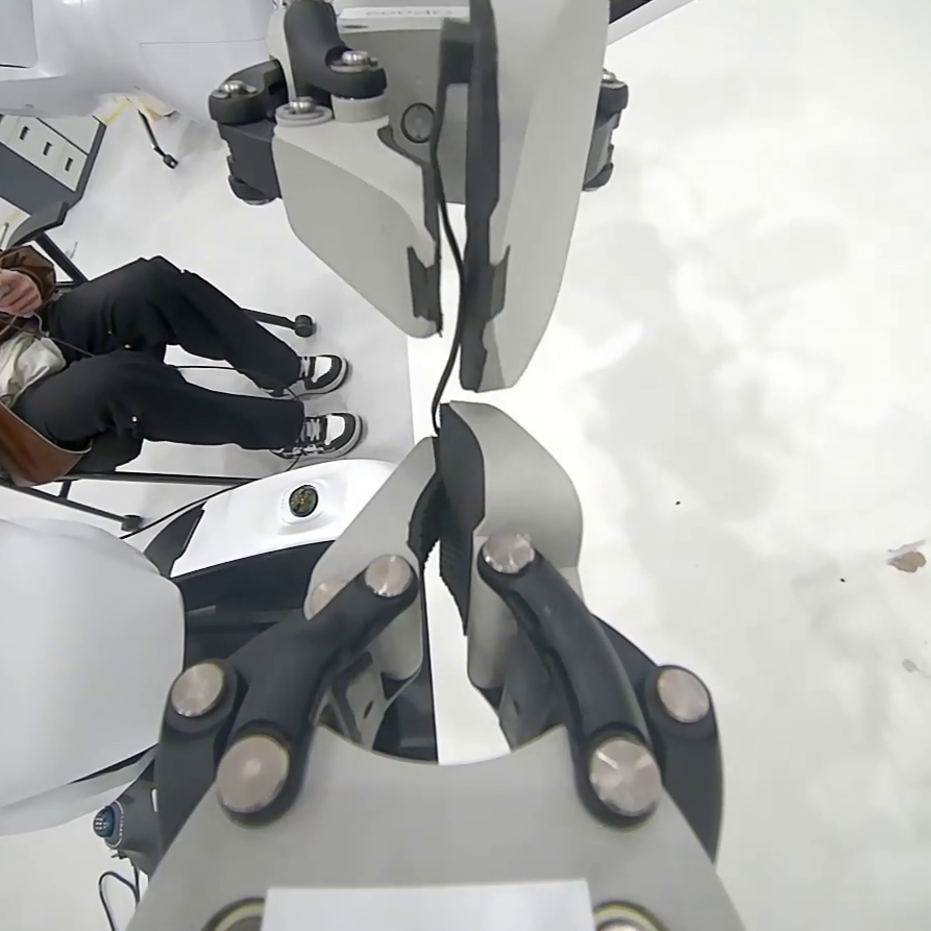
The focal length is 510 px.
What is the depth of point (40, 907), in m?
1.207
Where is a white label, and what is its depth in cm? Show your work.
Location: (485, 920)
Opposite edges: (264, 920), (592, 920)
Size in pixels = 592 - 264 = 328 px
Physical size: about 3.7 cm
Depth = focal length * physical size / size in pixels = 510 * 3.7 / 328 = 5.8 cm
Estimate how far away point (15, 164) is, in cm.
236.7
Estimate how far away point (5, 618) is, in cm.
32.3
